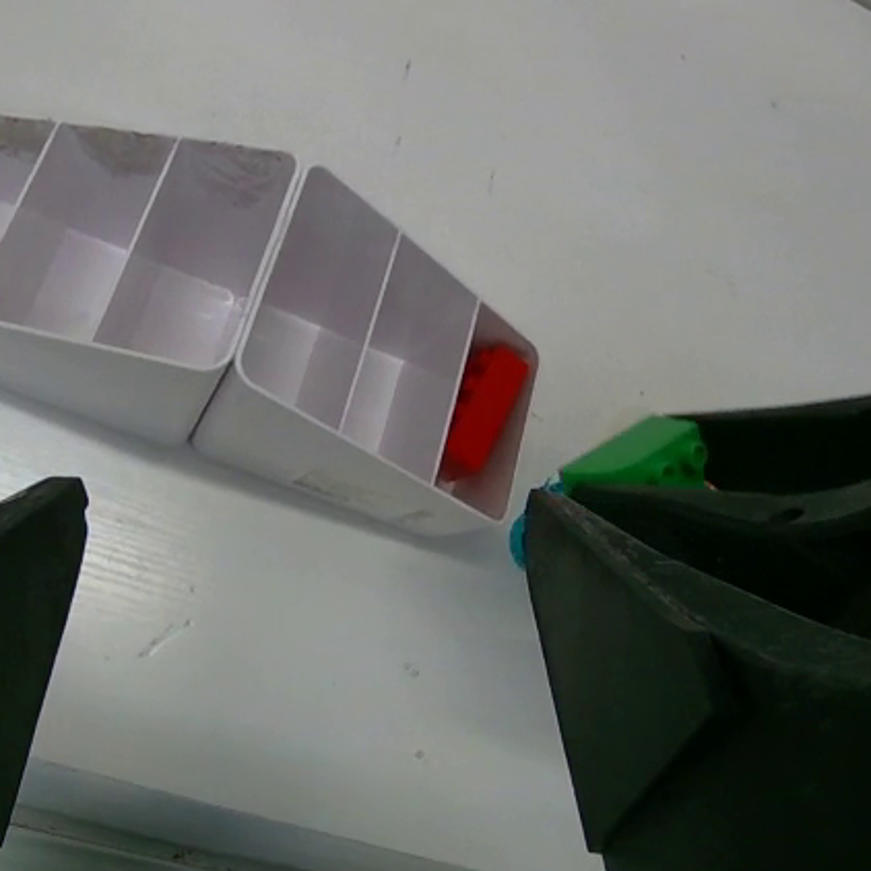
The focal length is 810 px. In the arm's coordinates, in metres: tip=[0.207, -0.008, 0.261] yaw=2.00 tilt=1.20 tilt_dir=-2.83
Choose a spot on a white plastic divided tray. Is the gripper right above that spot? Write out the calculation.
White plastic divided tray: at (87, 349)
Going straight down, the gripper lands at: (153, 600)
Error right in the picture ≈ -0.041 m
Error up in the picture ≈ 0.079 m
Picture right, in the arm's axes = (cos(yaw), sin(yaw)) = (cos(2.00), sin(2.00)) = (-0.416, 0.909)
Picture up, in the arm's axes = (-sin(yaw), cos(yaw)) = (-0.909, -0.416)
Move = error right × picture right + error up × picture up = -0.041 × (-0.416, 0.909) + 0.079 × (-0.909, -0.416) = (-0.055, -0.070) m
New position = tip + move = (0.207, -0.008) + (-0.055, -0.070) = (0.152, -0.078) m
Length of the move = √((-0.055)² + (-0.070)²) = 0.089 m
Lined up (within 0.02 m)? 0.089 ≥ 0.02, so no
